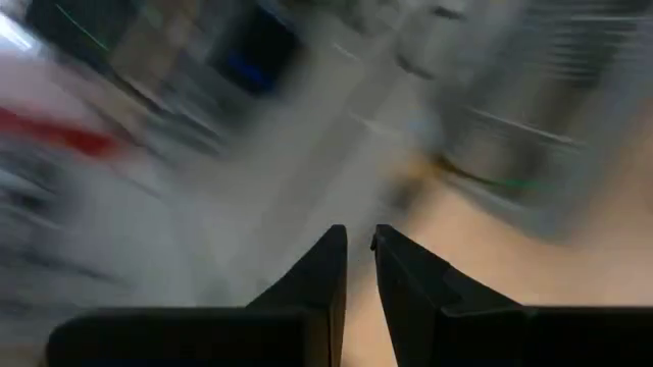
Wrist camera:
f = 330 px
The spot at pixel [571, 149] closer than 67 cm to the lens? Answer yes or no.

yes

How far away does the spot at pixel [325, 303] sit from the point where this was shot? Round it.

From the lens, the spot at pixel [325, 303] is about 6 cm away.

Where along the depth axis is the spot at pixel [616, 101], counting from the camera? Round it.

The distance between the lens and the spot at pixel [616, 101] is 31 cm.

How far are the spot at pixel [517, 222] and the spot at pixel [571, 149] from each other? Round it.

As the crow flies, the spot at pixel [517, 222] to the spot at pixel [571, 149] is 9 cm.

